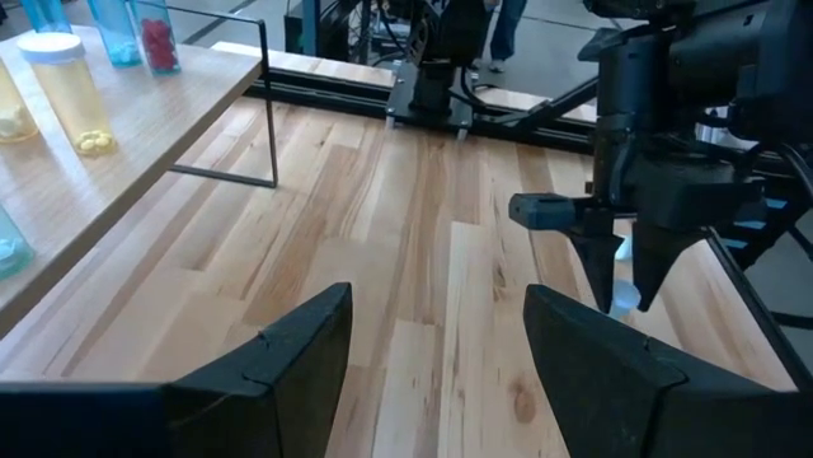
1. Looking through the wrist camera, do I go up or down to face the white cap at pixel (52, 48) head-on? Tell me briefly.
Up, in the camera frame.
2. Along the approach direction, how far must the gripper still advance to reach the white cap at pixel (52, 48)? A rough figure will do. Tell me briefly.
Roughly 13 cm ahead of the tips.
3. Relative to where the hand is now, is the white cap at pixel (52, 48) left or right? Tell me briefly.
Looks like left.
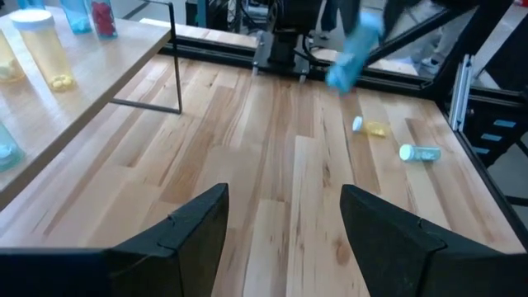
4. Looking through the wrist camera, do I go up or down to face the white cap at pixel (31, 20) head-on? Tell me briefly.
Up, in the camera frame.
5. Along the approach direction, how far must the gripper still advance to reach the white cap at pixel (31, 20)? A rough figure will do. Tell me briefly.
Roughly 13 cm ahead of the tips.
6. Relative to where the hand is now, is the white cap at pixel (31, 20) left or right? Tell me briefly.
Looks like left.
